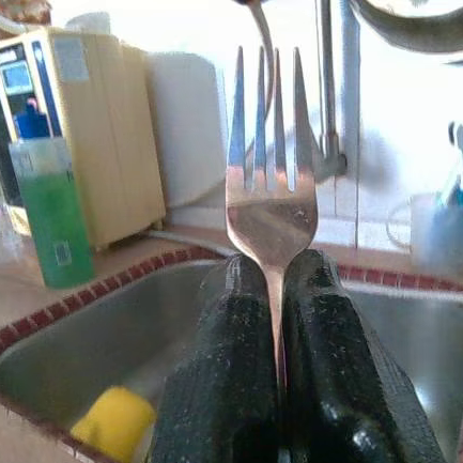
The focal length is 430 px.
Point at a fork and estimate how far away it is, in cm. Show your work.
Pixel: (269, 218)
Edges: (227, 229), (315, 229)
Size in pixels = 315 - 227 = 88 px
Physical size ≈ 2.2 cm
Depth = focal length * physical size / size in pixels = 430 * 2.2 / 88 = 10.8 cm
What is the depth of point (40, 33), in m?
0.493
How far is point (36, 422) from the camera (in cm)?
29.3
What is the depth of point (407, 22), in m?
0.391
